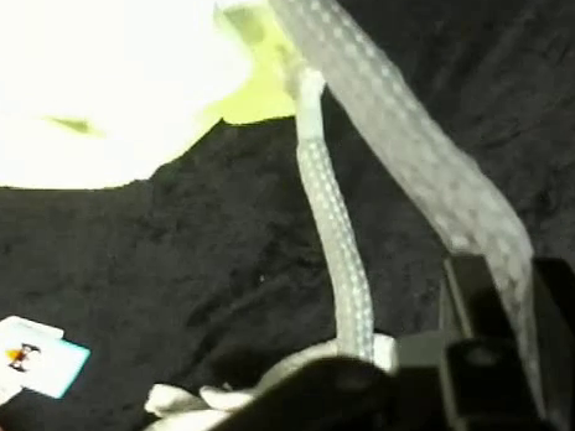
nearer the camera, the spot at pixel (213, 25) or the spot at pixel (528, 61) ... spot at pixel (213, 25)
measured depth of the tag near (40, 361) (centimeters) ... 46.7
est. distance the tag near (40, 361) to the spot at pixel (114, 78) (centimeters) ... 19.6
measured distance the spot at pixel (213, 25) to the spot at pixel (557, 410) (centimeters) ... 22.7
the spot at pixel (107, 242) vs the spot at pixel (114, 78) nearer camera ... spot at pixel (114, 78)
